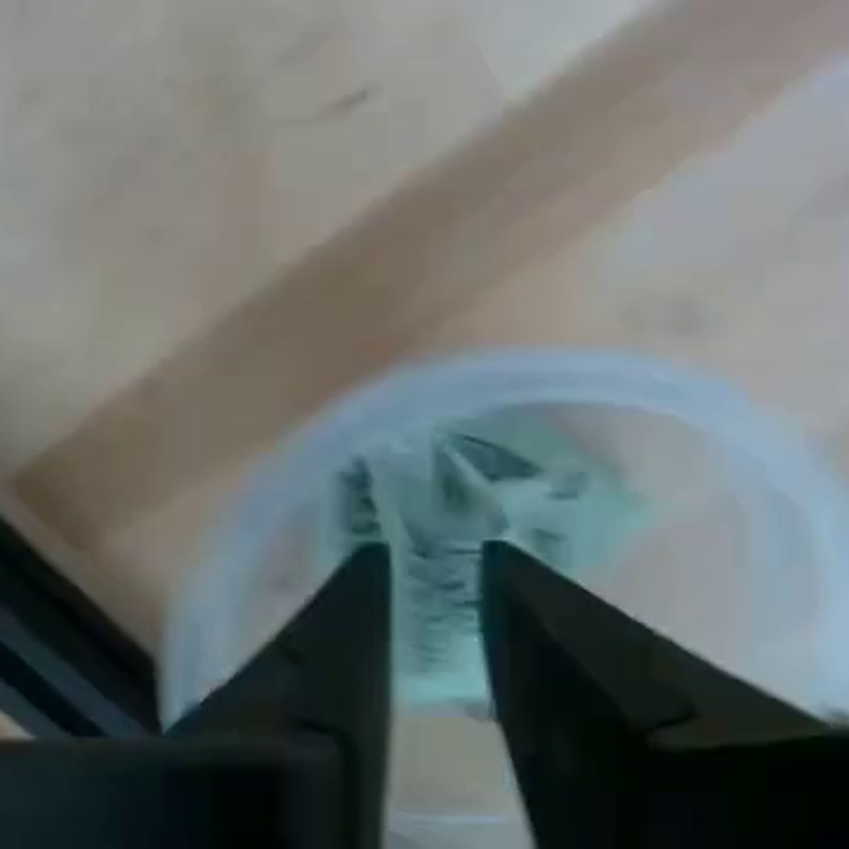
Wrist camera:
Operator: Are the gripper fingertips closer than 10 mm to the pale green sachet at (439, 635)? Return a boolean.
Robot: false
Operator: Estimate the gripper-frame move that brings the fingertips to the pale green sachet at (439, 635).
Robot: 5 mm to the right, 26 mm down and 21 mm forward
